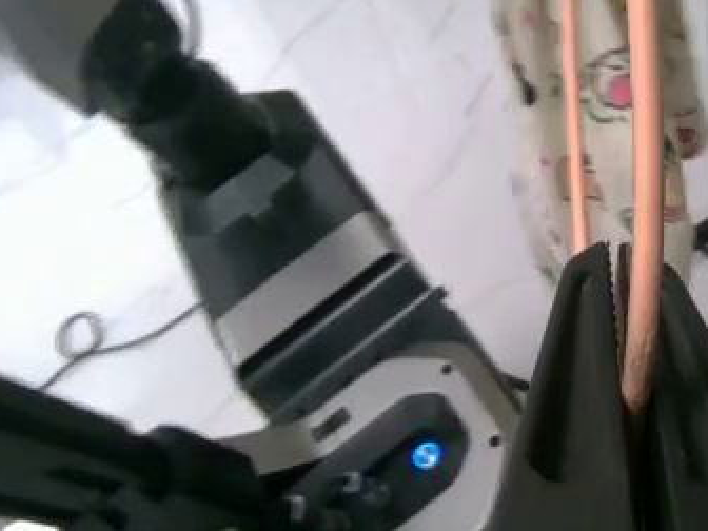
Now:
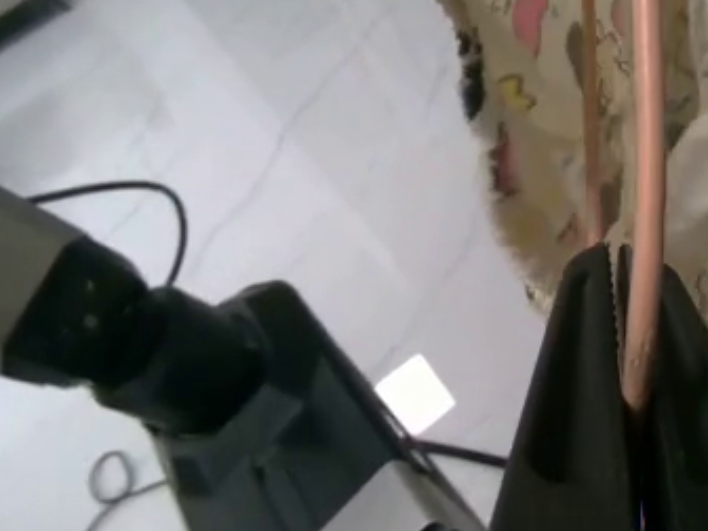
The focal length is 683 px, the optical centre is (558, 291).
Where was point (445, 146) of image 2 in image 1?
[444, 77]
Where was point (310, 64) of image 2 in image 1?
out of view
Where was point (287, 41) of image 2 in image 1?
out of view
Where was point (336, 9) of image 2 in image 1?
out of view
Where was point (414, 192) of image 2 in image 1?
[405, 117]
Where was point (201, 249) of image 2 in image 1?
hidden
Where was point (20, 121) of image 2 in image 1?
hidden
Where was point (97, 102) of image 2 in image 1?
out of view
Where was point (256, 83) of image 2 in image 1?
out of view
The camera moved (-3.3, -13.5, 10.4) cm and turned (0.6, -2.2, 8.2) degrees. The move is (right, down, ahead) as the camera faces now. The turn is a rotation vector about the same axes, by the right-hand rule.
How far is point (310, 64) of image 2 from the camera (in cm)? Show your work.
Match in image 1: out of view, so can't triangulate
Depth by eye ≈ 215.8 cm
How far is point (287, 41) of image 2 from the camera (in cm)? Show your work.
Match in image 1: out of view, so can't triangulate
Depth by eye ≈ 227.6 cm
